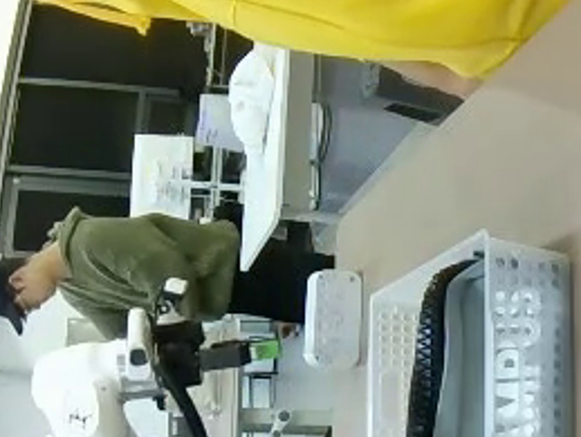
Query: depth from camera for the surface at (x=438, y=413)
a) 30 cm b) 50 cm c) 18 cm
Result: b)
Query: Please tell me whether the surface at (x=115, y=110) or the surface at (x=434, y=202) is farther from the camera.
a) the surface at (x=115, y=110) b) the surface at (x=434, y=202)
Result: a)
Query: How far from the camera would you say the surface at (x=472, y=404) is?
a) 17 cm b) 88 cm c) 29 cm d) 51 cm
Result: d)
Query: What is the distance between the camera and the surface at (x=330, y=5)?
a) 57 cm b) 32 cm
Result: a)
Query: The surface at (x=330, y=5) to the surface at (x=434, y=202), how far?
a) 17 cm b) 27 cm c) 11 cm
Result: b)
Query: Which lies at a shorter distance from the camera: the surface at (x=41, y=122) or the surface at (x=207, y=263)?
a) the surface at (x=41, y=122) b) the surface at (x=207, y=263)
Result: b)
